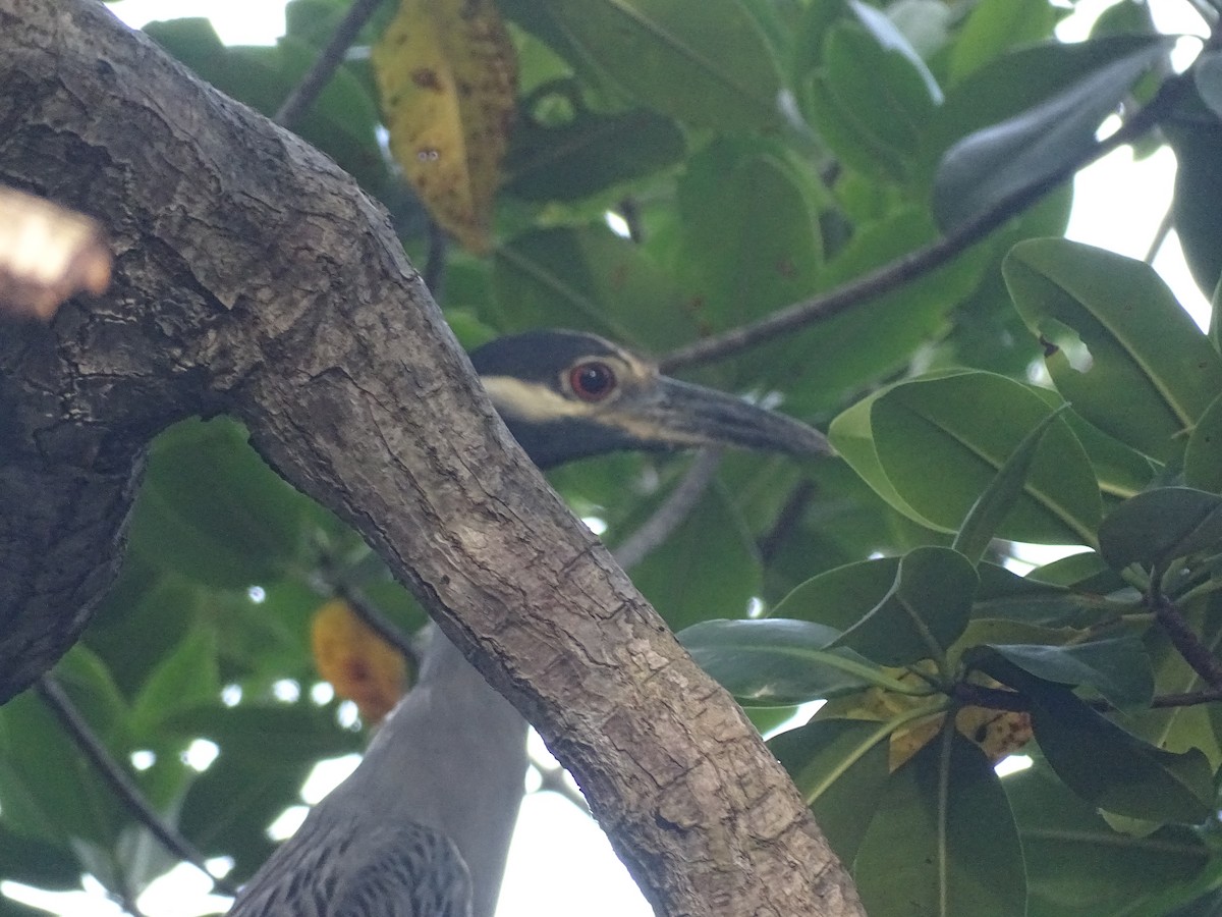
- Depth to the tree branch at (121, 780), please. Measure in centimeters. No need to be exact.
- The tree branch at (121, 780) sits about 82 cm away.
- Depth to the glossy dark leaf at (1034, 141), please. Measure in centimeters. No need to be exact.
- The glossy dark leaf at (1034, 141) sits about 73 cm away.
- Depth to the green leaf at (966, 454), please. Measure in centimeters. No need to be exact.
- The green leaf at (966, 454) sits about 62 cm away.
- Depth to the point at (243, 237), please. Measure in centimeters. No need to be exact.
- The point at (243, 237) sits about 57 cm away.
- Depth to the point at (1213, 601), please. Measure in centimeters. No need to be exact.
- The point at (1213, 601) sits about 61 cm away.
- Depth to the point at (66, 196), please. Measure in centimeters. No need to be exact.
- The point at (66, 196) sits about 57 cm away.
